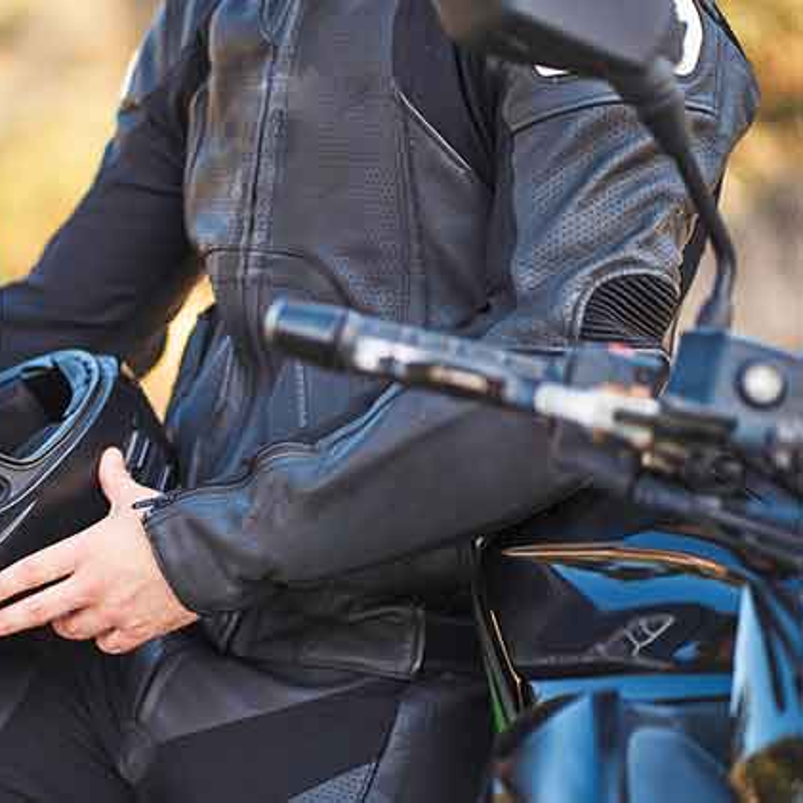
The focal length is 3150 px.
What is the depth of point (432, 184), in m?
1.947
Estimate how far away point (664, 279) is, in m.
1.814
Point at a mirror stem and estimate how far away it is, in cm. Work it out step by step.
Position in the image: (676, 144)
Edge pixels: (649, 67), (731, 323)
Apparent size = sqrt((731 - 649)^2 + (323 - 67)^2) = 269 px
True size ≈ 12.7 cm
Distance = focal length * true size / apparent size = 3150 * 12.7 / 269 = 148.7 cm
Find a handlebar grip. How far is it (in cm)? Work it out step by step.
Position in the image: (401, 353)
Edge pixels: (264, 323), (546, 376)
Apparent size = sqrt((546 - 264)^2 + (376 - 323)^2) = 287 px
True size ≈ 13.7 cm
Distance = focal length * true size / apparent size = 3150 * 13.7 / 287 = 150.4 cm
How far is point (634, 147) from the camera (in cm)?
182.1
